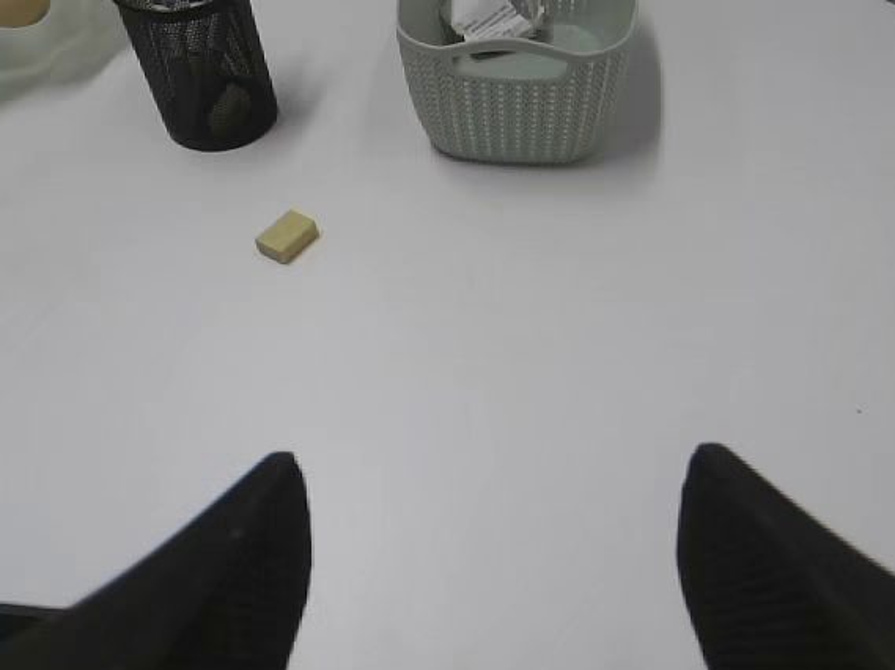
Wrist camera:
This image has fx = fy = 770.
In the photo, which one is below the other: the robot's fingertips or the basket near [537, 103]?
The robot's fingertips.
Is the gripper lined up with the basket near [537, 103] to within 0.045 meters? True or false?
True.
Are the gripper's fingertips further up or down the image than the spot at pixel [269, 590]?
Up.
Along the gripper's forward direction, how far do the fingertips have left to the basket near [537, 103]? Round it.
About 0.39 meters.
